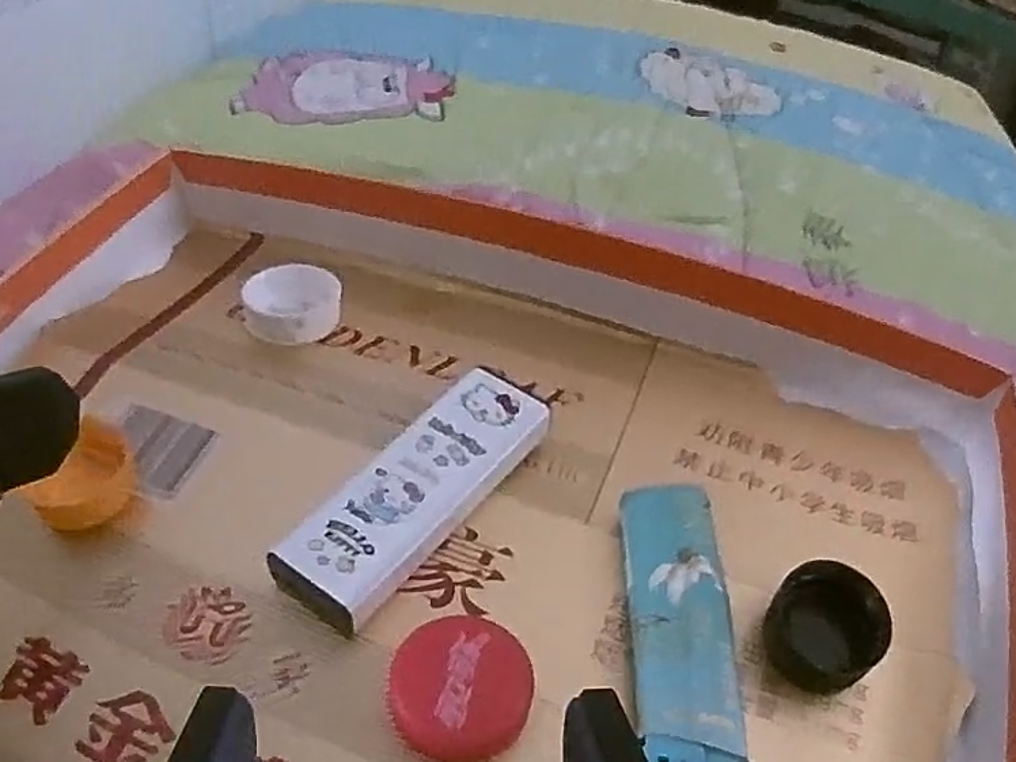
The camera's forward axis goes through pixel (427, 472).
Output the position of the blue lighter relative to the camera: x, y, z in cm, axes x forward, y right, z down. (17.1, 5.7, 3.1)
